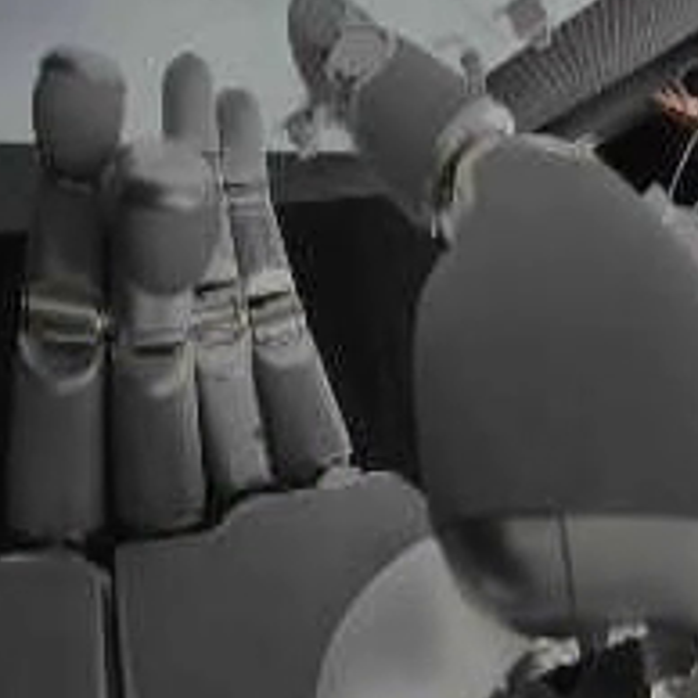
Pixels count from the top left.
Q1. i need the depth for the point at (5, 44)
[inches] Roughly is fine.
A1. around 5 inches

Q2. i need the depth for the point at (465, 41)
[inches] Roughly is fine.
A2. around 11 inches

Q3. i need the depth for the point at (116, 26)
[inches] Roughly is fine.
A3. around 6 inches

